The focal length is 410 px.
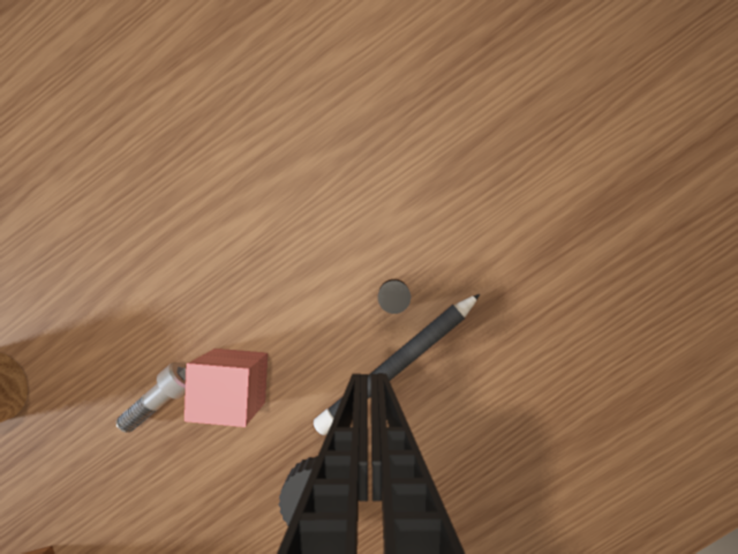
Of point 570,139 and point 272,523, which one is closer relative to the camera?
point 570,139

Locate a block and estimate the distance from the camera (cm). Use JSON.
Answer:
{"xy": [225, 387], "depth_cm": 20.8}

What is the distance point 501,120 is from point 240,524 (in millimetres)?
279

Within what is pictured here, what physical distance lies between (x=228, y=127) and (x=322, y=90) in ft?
0.186

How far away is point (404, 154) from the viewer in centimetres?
22.9

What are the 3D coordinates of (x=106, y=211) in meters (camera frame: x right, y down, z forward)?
(-0.153, -0.038, 0.240)

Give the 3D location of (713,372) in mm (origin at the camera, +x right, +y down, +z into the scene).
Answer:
(191, 53, 228)

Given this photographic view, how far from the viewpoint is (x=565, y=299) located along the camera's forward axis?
0.230 m

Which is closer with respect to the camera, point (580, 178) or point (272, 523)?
point (580, 178)

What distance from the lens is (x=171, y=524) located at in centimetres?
25.0

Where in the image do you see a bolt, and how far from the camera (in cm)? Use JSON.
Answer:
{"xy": [156, 397], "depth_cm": 22.9}

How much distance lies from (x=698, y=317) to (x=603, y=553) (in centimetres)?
14.5

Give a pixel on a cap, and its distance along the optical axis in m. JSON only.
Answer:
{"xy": [393, 296], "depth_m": 0.216}

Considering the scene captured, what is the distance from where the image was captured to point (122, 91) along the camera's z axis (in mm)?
235

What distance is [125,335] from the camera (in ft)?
0.800

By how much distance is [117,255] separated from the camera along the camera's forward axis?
241mm

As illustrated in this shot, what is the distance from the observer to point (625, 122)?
222 mm

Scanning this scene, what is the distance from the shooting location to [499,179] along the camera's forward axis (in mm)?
227

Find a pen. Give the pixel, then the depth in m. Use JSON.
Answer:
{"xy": [408, 352], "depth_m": 0.225}

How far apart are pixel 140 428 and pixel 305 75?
228 mm
